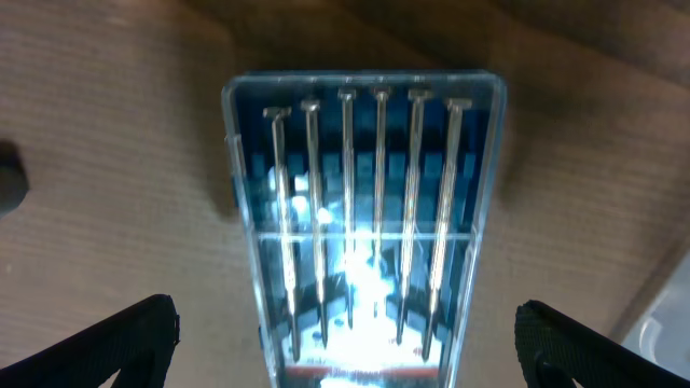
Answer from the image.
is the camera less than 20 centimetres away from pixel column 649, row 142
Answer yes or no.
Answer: yes
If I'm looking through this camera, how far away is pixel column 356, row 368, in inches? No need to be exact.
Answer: 6 inches
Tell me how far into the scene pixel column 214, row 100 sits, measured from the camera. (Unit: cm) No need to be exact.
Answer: 10 centimetres
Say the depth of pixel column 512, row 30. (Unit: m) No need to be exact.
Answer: 0.09 metres
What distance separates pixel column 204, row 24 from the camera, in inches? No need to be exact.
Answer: 4 inches
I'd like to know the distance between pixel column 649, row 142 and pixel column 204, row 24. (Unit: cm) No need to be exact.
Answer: 13 centimetres
